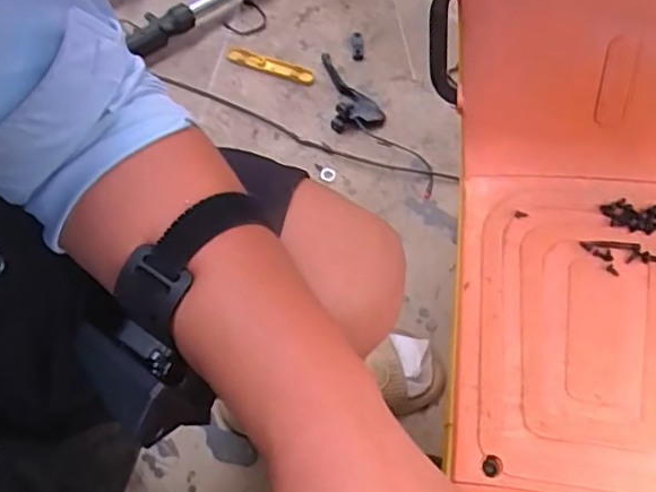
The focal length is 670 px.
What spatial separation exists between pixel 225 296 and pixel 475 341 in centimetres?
42.2

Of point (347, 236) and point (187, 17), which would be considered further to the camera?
point (187, 17)

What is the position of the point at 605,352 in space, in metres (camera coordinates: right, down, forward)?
(0.261, 0.100, 0.633)

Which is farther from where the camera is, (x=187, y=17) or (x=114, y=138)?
(x=187, y=17)

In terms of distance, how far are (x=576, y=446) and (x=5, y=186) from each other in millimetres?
511

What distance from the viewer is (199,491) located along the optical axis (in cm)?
84.0

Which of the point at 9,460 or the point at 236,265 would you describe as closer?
the point at 236,265

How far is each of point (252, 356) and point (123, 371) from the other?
76mm

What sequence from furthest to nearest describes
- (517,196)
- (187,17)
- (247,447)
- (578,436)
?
(187,17), (247,447), (517,196), (578,436)

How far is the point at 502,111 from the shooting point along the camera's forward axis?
2.256ft

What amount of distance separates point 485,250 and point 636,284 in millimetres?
148

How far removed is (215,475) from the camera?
84.4cm

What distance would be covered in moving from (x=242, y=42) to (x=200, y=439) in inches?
24.33

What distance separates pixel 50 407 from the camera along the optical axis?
0.406 metres

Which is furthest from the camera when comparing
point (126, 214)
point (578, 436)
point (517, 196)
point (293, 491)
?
point (517, 196)

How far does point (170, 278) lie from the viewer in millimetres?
305

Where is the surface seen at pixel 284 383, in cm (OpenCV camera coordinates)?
(-1.8, 5.7, 27.8)

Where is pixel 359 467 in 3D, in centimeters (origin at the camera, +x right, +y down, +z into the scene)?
(1.2, 8.7, 26.2)

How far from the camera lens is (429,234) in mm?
955

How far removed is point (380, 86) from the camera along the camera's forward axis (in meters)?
1.038

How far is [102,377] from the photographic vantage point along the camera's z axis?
0.325 metres

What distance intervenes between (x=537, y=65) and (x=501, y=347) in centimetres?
27.6

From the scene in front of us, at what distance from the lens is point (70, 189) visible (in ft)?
1.134
